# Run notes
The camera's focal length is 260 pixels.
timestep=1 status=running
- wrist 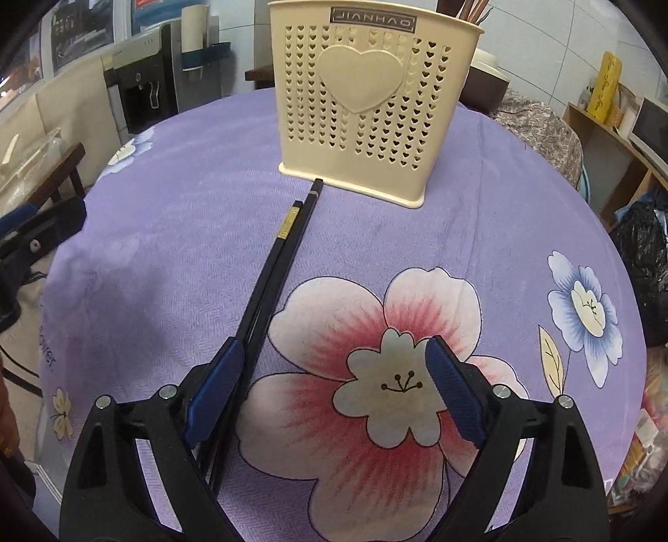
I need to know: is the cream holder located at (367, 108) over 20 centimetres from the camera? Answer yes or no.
No.

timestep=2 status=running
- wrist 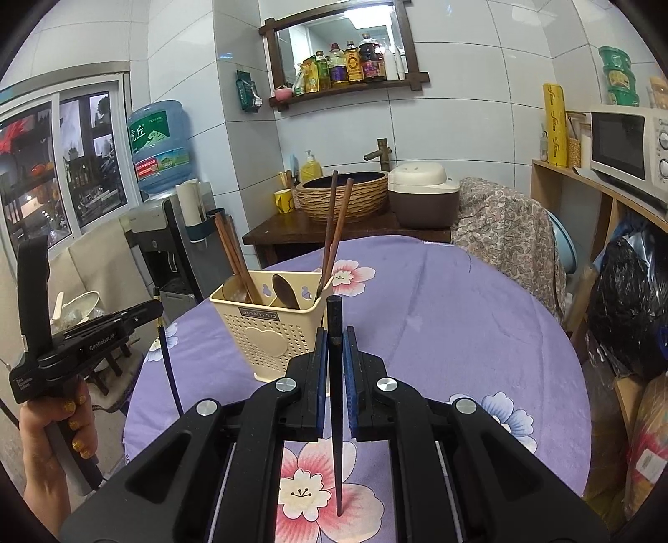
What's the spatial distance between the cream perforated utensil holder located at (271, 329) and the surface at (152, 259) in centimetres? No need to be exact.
About 104 centimetres.

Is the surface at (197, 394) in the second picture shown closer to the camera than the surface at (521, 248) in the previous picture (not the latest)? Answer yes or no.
No.

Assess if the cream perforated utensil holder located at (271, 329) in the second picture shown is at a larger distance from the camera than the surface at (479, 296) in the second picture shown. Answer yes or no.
No.

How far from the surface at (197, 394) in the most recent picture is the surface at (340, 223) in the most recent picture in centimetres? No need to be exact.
About 34 centimetres.

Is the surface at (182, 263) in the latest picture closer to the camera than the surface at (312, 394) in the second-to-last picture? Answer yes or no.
No.

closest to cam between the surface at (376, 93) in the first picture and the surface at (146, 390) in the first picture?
The surface at (146, 390) in the first picture.

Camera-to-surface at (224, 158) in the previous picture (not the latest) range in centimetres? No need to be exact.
About 23 centimetres.

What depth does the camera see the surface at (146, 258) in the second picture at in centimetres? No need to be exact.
About 95 centimetres.

